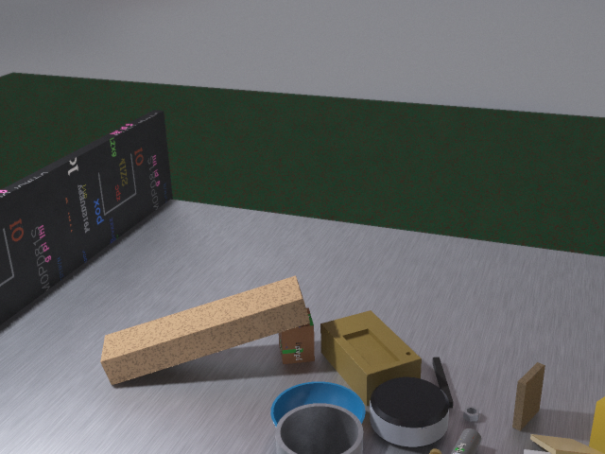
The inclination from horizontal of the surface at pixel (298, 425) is 89 deg.
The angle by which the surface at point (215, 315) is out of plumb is 76 deg.
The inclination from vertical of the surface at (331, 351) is 0 deg.
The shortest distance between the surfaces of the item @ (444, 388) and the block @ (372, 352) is 23 millimeters.
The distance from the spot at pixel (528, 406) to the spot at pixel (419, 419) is 127 millimeters.
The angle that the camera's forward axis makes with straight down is 65 deg.
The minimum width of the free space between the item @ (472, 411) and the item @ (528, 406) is 37 millimeters.
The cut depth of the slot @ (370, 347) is 6 millimeters.
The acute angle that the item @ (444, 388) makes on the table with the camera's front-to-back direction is 0 deg.
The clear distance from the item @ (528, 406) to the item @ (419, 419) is 70 millimeters.
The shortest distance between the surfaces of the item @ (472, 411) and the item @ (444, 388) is 15 millimeters.
